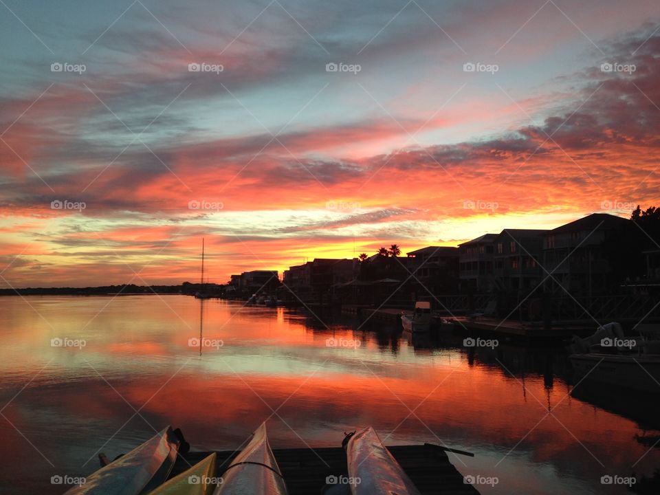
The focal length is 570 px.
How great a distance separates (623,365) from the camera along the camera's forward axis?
22.1 meters

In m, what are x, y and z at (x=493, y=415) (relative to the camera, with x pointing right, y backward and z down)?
(5.25, -18.11, 5.39)

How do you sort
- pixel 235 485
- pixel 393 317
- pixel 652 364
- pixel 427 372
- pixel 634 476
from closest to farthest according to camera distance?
1. pixel 235 485
2. pixel 634 476
3. pixel 652 364
4. pixel 427 372
5. pixel 393 317

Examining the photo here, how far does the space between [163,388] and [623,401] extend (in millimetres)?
17403

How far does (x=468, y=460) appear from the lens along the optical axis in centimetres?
1308

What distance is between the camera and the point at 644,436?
15750 mm

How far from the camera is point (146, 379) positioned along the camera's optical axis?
976 inches

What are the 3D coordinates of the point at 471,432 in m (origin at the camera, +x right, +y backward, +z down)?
(3.99, -15.87, 5.18)

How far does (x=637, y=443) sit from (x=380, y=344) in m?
26.7

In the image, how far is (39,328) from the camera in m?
51.4

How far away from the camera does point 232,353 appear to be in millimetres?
33969

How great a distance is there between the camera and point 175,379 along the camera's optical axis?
24781 mm

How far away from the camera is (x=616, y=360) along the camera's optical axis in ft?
74.1

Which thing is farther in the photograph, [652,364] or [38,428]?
[652,364]

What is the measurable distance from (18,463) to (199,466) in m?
5.96

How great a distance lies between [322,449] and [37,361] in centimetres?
2406

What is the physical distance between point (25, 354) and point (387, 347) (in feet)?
74.1

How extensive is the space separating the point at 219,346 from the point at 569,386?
22.5 m

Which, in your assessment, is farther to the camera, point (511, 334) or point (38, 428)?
point (511, 334)

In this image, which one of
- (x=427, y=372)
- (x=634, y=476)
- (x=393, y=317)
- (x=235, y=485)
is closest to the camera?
(x=235, y=485)

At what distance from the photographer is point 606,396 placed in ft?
70.4

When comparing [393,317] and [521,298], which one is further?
[393,317]

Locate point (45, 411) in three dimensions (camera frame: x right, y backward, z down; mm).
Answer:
(-9204, -18250, 5296)
